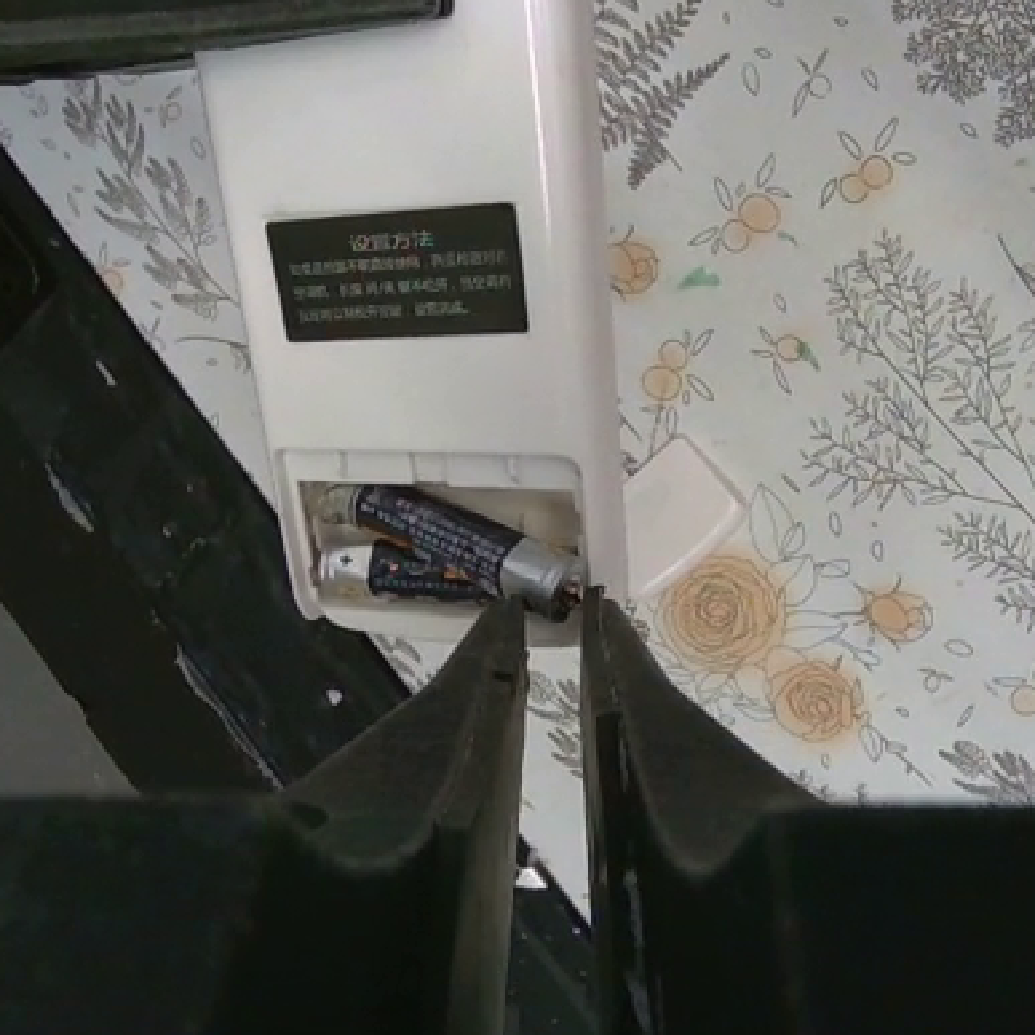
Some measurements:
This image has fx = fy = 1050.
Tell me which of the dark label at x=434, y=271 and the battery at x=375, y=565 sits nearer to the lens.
dark label
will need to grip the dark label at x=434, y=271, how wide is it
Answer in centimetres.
1.6
